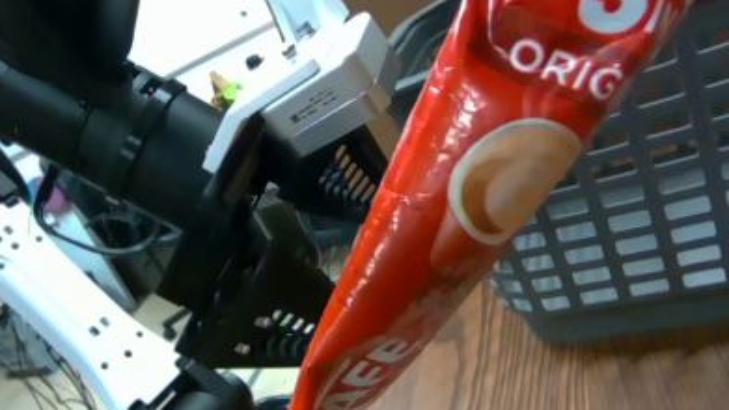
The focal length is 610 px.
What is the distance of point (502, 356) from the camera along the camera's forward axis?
1.845 feet

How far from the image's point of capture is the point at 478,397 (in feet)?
1.741

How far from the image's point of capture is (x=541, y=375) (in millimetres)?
525

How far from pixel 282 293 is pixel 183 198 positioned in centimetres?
5.5

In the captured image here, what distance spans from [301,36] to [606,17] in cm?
15.5

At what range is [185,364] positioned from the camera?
416 millimetres

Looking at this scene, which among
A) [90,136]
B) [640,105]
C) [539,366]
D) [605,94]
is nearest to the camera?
[605,94]

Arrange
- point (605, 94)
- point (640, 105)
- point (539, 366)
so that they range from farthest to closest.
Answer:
point (539, 366) → point (640, 105) → point (605, 94)

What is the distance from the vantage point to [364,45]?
0.203 metres

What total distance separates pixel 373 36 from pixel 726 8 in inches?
9.82

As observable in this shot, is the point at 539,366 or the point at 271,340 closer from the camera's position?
the point at 271,340

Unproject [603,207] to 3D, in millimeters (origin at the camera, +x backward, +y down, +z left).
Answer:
(-452, 3, -167)

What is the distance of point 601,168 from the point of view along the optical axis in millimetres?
435

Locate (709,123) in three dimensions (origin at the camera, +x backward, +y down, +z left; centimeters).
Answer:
(-40.3, -4.9, -21.1)

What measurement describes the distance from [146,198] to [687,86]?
1.075 ft

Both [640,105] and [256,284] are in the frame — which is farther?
[640,105]

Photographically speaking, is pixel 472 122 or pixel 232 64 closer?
pixel 472 122

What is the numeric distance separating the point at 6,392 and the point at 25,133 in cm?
318.2

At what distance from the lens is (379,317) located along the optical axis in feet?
0.272

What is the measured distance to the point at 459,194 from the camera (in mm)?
77

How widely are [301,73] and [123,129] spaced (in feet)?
0.260

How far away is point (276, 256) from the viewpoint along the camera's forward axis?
216 mm

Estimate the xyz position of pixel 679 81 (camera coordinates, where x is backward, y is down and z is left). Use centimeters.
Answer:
(-39.0, -7.3, -18.6)
